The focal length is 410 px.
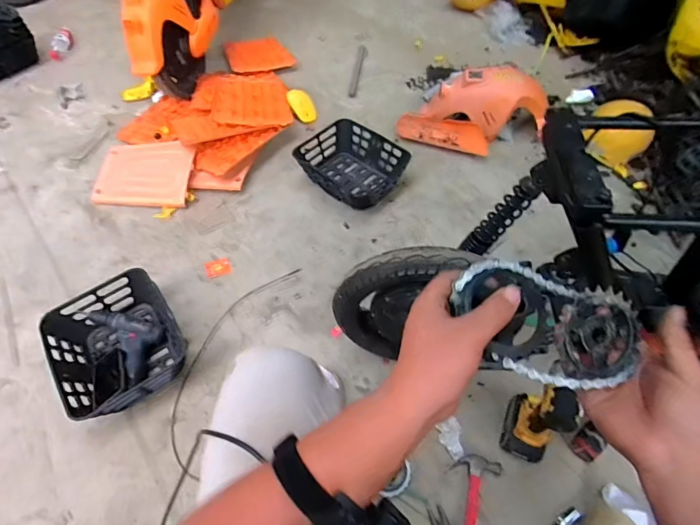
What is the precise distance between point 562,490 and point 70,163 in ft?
5.503

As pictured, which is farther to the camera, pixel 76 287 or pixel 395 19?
pixel 395 19

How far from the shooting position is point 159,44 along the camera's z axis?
1.293 metres

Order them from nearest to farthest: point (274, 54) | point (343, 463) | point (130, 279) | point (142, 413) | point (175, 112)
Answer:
1. point (343, 463)
2. point (142, 413)
3. point (130, 279)
4. point (175, 112)
5. point (274, 54)

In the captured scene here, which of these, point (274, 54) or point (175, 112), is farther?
point (274, 54)

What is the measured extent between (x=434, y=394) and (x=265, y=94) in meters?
1.356

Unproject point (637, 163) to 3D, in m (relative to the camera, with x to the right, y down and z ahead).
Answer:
(0.769, -0.264, 1.093)

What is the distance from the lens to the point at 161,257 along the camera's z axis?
1156 millimetres

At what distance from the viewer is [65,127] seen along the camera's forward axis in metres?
1.472

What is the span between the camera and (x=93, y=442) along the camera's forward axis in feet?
2.931

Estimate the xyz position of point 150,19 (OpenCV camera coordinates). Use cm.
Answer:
(-60.6, -74.0, 124.2)

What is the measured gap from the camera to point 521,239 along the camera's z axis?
114.3 centimetres

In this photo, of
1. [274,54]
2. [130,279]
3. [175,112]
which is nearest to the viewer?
[130,279]

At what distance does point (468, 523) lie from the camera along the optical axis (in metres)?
0.791

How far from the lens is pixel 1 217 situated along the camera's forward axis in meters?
1.249

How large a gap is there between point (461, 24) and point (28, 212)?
1.630 meters

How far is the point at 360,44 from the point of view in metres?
1.621

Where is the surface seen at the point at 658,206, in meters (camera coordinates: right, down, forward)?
(0.770, -0.139, 1.019)

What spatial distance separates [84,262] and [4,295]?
0.208 meters

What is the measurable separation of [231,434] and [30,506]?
28.72 inches

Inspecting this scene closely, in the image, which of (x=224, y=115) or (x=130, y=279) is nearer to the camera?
(x=130, y=279)

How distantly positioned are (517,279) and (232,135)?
1.179 metres

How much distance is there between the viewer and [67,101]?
5.066 ft
